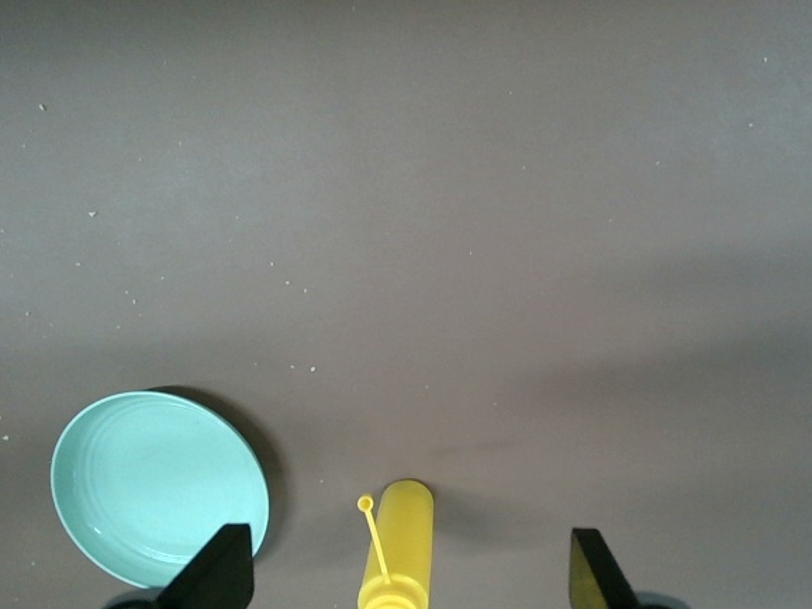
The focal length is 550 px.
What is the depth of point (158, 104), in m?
0.430
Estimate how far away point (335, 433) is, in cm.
48.7
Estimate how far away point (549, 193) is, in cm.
42.9
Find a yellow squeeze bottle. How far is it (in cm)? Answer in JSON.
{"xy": [394, 597], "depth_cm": 35.3}
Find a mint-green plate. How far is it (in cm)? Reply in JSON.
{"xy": [154, 471], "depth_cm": 50.0}
